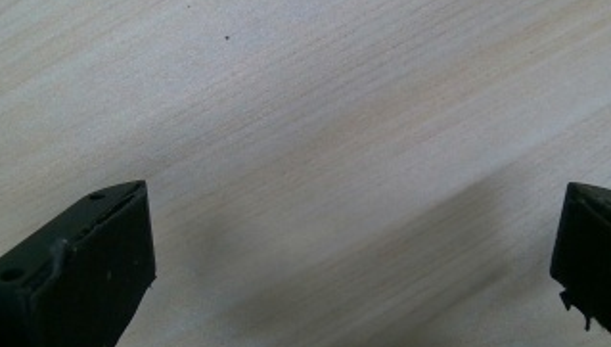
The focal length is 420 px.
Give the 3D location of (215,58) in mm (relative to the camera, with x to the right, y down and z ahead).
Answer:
(-25, -31, 114)

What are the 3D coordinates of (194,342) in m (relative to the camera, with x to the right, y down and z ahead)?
(-0.030, 0.046, 0.113)

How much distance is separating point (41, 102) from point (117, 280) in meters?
0.069

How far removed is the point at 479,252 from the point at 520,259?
0.035 ft

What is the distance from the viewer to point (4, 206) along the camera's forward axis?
0.384ft

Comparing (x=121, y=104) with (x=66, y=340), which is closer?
(x=66, y=340)

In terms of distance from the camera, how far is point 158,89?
0.378ft

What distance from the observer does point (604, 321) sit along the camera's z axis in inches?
2.90

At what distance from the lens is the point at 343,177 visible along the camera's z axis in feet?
0.367

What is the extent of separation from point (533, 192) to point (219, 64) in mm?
91

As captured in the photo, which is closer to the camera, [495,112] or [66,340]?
[66,340]

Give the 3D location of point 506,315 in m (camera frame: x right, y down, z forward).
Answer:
(0.053, 0.038, 0.108)

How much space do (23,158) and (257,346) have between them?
8.3cm

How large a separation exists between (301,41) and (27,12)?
0.078 metres

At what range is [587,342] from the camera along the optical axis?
4.20 inches

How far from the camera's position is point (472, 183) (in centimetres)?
11.0

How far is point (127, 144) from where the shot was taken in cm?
11.5

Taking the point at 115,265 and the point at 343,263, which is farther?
the point at 343,263

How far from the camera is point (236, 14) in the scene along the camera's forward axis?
114 mm

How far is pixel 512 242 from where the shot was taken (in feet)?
0.357

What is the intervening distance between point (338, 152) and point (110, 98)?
65mm
